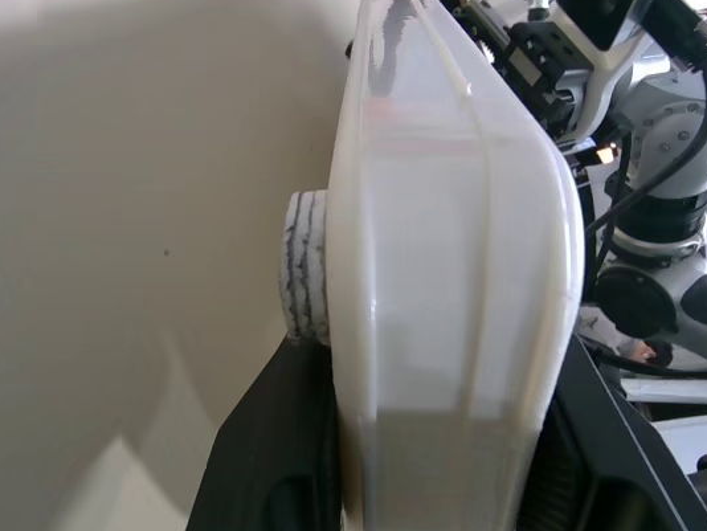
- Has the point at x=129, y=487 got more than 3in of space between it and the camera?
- Yes
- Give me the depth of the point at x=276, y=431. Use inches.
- 2.4in
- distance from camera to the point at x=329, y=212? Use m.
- 0.061m
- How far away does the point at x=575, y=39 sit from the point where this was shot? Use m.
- 0.246m
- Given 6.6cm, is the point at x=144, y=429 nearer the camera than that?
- No
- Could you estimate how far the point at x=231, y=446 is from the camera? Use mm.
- 61mm
